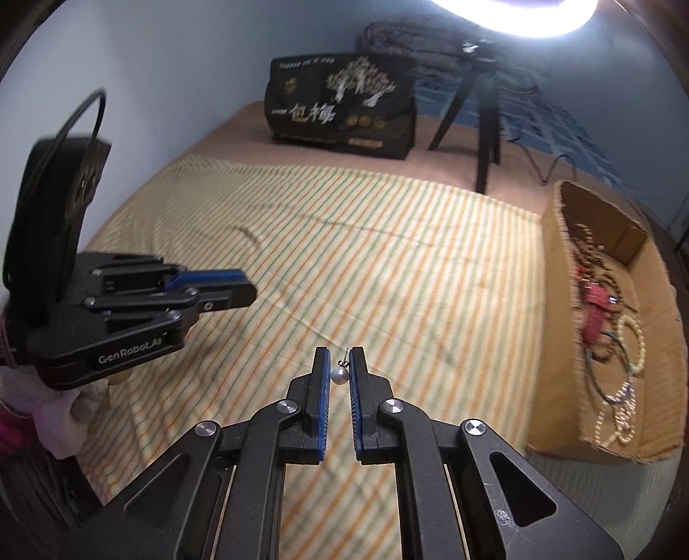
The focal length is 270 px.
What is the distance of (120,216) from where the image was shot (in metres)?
0.327

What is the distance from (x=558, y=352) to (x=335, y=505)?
0.171m

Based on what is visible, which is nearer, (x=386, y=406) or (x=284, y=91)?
(x=386, y=406)

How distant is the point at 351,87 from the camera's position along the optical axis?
11.39 inches

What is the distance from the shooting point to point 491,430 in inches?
2.39

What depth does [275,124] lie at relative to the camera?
36.5 cm

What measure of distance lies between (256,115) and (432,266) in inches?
21.28

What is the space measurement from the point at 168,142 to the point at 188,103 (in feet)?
0.320

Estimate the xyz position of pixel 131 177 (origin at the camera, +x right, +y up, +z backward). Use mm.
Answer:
(-405, 211, -364)

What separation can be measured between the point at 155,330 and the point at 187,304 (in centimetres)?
3.0

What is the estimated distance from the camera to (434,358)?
171 millimetres

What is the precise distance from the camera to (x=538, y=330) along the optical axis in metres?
0.169

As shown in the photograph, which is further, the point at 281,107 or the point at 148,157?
the point at 148,157

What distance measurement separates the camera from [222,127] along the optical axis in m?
0.489

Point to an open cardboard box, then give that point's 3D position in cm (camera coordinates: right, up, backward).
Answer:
(555, 327), at (15.4, -2.9, -14.0)

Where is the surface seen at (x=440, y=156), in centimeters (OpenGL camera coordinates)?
(15.0, 19.2, -33.8)

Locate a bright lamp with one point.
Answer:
(512, 13)

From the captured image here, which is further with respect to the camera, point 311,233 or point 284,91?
point 284,91

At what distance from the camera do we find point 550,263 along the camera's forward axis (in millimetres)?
182
